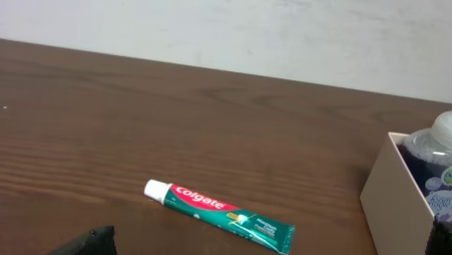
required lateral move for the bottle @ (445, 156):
Right.
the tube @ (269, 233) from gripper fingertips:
211 mm.
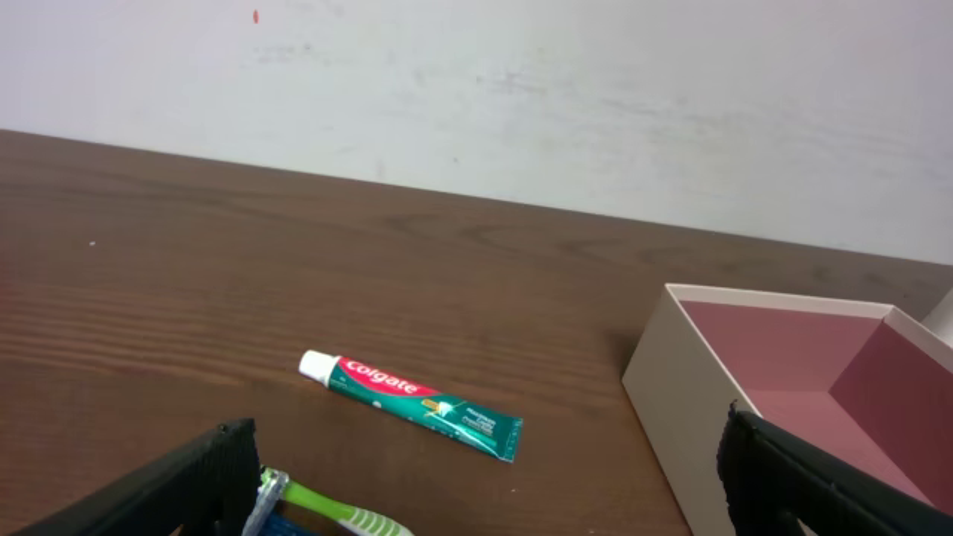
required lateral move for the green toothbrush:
Left.
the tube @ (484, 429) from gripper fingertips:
211 mm.
